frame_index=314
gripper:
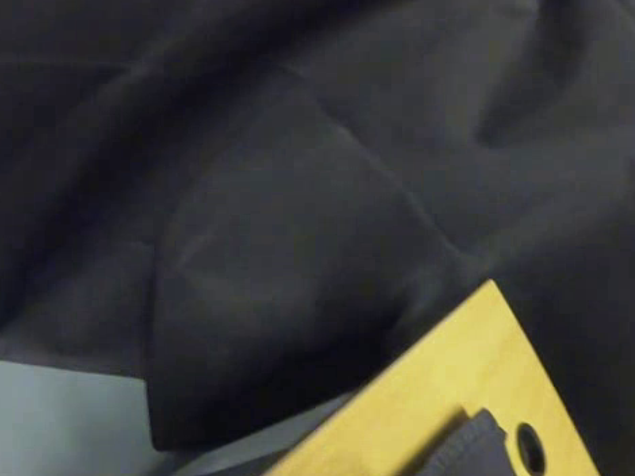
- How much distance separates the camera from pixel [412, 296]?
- 59.5cm.
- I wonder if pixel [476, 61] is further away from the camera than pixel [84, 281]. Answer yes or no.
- No.
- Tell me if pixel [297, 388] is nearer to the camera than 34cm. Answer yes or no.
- No.
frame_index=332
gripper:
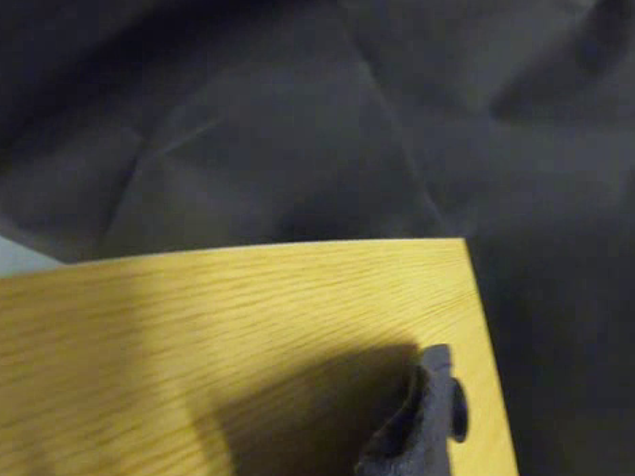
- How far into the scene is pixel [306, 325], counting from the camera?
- 21.2cm.
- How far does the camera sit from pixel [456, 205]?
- 52.2cm.
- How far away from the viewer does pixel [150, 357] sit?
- 13.7cm.
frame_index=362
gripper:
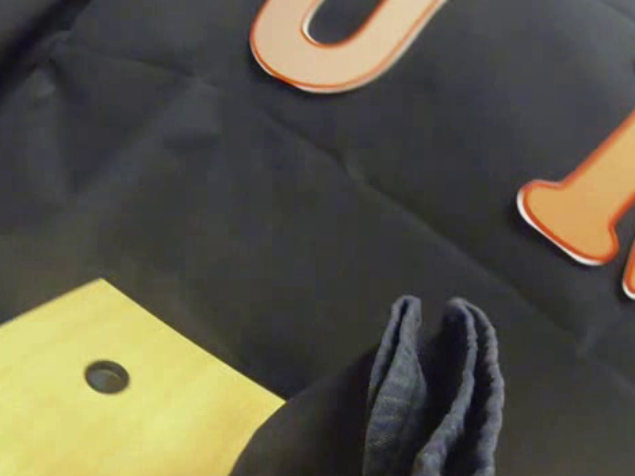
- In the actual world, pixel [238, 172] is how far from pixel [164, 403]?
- 35.6cm.
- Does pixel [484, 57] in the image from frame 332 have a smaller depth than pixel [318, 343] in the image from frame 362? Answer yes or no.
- Yes.
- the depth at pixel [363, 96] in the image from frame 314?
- 49.0cm.
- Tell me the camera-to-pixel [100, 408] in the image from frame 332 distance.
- 11.4cm.
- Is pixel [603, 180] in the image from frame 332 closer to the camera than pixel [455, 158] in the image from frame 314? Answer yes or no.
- Yes.
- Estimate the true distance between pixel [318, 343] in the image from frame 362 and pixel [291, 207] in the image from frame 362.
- 20.7cm.
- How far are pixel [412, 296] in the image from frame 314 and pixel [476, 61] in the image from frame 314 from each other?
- 37.2cm.
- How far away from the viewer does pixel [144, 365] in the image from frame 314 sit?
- 70.8cm.
